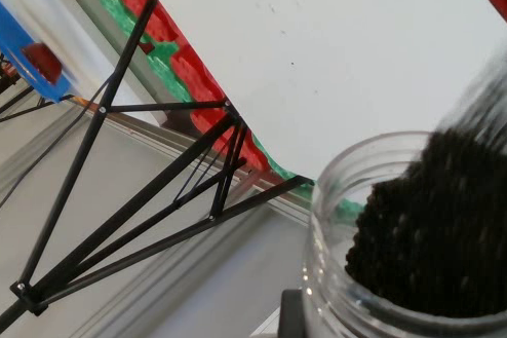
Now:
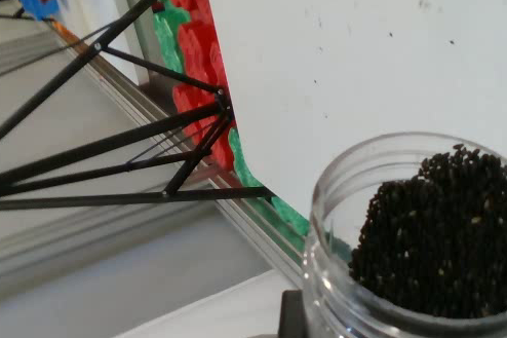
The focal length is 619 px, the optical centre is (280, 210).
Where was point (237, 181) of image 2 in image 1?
[278, 177]
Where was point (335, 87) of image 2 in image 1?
[310, 63]
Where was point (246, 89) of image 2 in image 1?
[243, 94]
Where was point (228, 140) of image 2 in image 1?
[254, 143]
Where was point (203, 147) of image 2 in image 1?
[231, 162]
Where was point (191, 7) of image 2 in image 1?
[172, 37]
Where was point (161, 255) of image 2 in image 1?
[238, 271]
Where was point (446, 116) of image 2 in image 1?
[412, 52]
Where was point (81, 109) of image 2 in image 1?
[125, 165]
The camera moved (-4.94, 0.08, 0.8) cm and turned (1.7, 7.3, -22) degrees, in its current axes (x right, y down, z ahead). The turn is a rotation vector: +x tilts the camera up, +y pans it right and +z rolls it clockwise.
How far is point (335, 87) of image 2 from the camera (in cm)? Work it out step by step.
Match in image 1: (310, 63)
Lens distortion: small
Corrected for the turn = (310, 63) rotated by (-1.7, -7.3, 22) degrees = (282, 89)
Shift in x = 282 - 335 = -53 px
Pixels from centre = 282 - 280 = 2 px
Depth = (focal length · move right - pixels from centre · move ahead) / shift = (619 · (-4.94) - 2 · 0.8) / (-53) = (-3057.86 - 1.6) / (-53) = -3059.46 / (-53) = 57.7 cm
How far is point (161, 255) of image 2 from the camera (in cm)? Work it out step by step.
Match in image 1: (238, 271)
Lens distortion: small
Corrected for the turn = (238, 271) rotated by (-1.7, -7.3, 22) degrees = (135, 255)
Shift in x = 135 - 161 = -26 px
Pixels from centre = 135 - 280 = -145 px
Depth = (focal length · move right - pixels from centre · move ahead) / shift = (619 · (-4.94) - (-145) · 0.8) / (-26) = (-3057.86 - (-116)) / (-26) = -2941.86 / (-26) = 113.1 cm
